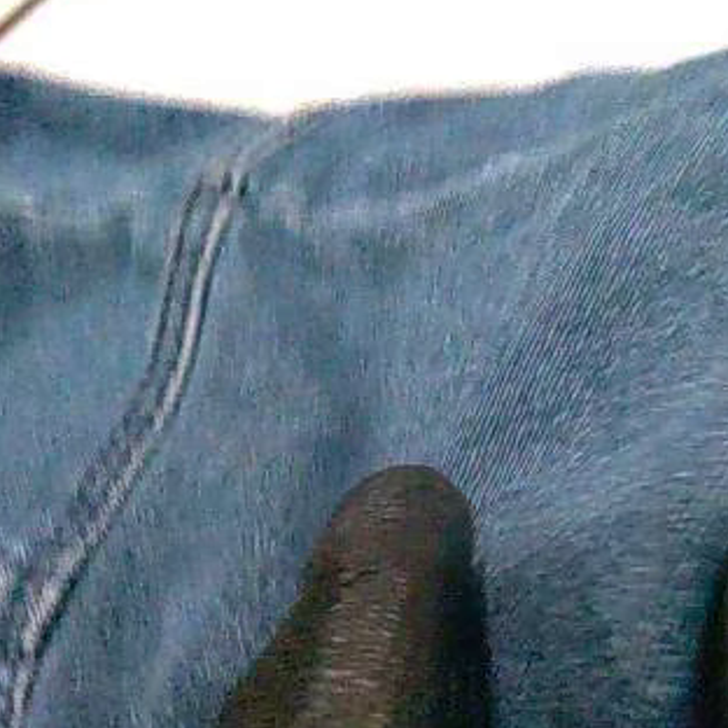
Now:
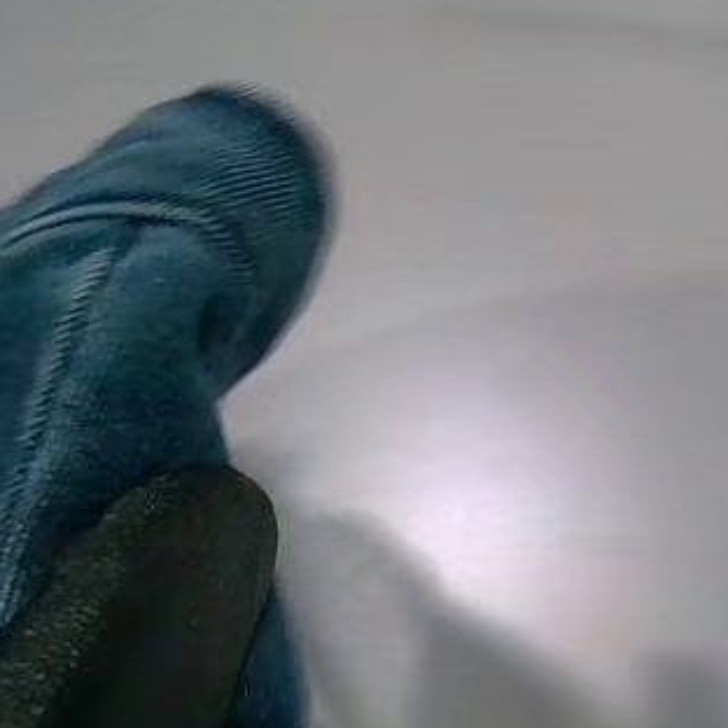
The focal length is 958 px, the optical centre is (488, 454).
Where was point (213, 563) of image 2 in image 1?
on the gripper
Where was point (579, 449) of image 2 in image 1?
out of view
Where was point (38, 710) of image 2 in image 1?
on the gripper
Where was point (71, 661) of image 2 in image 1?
on the gripper
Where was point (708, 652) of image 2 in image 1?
out of view
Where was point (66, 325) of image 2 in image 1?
moved
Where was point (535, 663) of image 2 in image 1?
out of view
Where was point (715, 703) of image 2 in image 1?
out of view
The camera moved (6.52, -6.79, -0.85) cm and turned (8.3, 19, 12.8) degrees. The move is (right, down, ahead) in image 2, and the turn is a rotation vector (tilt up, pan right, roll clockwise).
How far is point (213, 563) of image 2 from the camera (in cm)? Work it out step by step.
In image 1: it moves with the camera, so can't triangulate
Depth by eye ≈ 8.4 cm
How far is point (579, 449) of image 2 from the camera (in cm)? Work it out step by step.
In image 1: out of view, so can't triangulate
Depth by eye ≈ 20.6 cm
